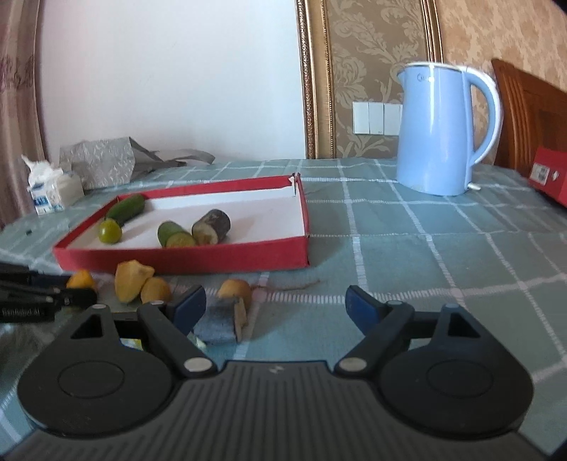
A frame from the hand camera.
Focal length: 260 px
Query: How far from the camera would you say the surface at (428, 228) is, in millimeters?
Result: 298
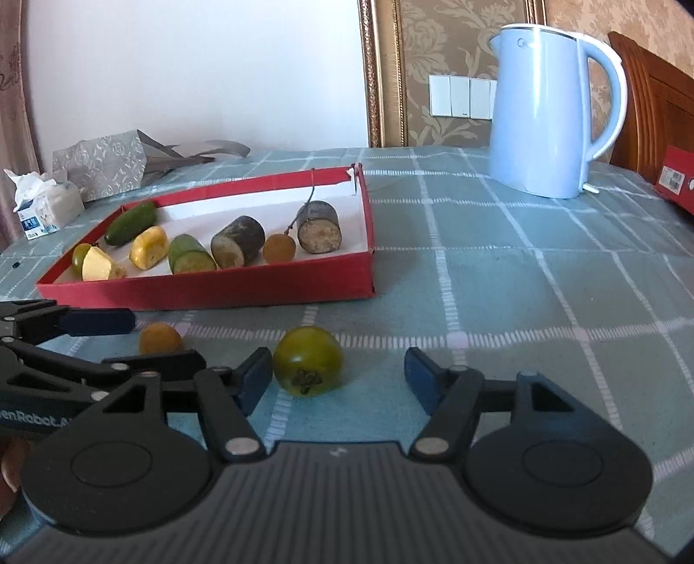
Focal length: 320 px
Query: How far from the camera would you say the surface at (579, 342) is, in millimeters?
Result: 159
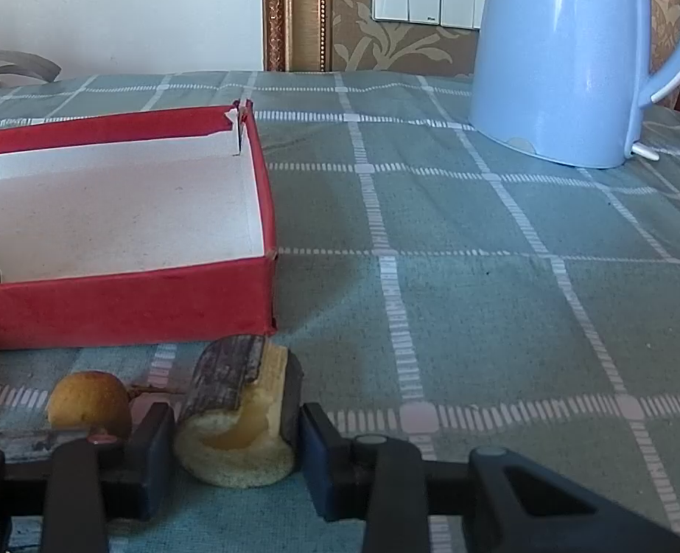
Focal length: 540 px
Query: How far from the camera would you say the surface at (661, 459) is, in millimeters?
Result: 169
